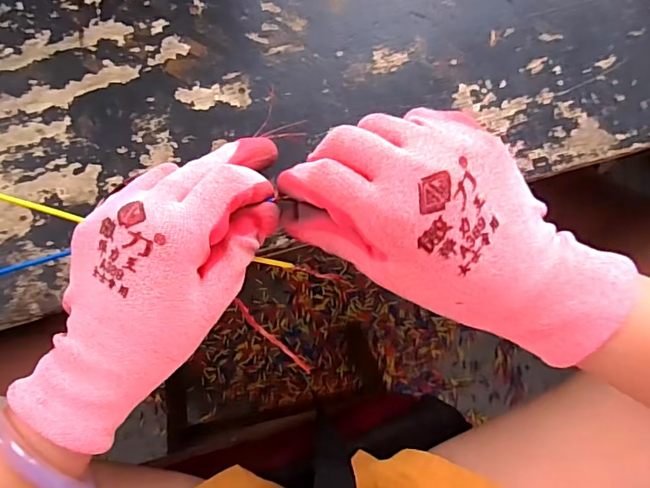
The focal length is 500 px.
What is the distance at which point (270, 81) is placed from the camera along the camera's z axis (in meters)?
0.313

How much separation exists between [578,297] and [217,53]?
0.784 feet

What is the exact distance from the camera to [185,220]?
0.206 meters

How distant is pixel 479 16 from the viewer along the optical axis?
0.335 meters

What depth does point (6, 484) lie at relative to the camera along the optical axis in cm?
20.0

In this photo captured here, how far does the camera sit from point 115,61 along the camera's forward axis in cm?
30.2

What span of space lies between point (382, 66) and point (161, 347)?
0.219 m

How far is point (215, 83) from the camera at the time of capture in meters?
0.308

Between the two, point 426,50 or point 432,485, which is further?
point 432,485

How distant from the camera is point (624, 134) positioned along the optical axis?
339 mm

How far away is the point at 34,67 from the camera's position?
296 mm

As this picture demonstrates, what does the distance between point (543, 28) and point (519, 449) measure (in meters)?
0.297

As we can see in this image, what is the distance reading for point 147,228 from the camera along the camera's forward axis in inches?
7.98

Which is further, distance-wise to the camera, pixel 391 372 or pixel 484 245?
pixel 391 372

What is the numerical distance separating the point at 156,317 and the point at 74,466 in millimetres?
84

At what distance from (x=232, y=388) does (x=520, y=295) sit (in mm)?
691

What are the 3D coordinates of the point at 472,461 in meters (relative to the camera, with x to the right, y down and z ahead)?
(0.115, 0.177, 0.424)

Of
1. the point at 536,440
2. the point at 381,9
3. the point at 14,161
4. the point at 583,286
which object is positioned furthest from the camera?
the point at 536,440

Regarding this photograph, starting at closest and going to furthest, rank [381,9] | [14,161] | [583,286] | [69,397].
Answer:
[69,397], [583,286], [14,161], [381,9]

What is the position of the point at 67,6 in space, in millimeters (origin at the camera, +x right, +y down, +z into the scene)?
(-165, -152, 300)

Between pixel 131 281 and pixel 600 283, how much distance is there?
7.77 inches

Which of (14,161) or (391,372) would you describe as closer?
(14,161)

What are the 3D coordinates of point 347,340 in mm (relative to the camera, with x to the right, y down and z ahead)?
(32, 165, 861)
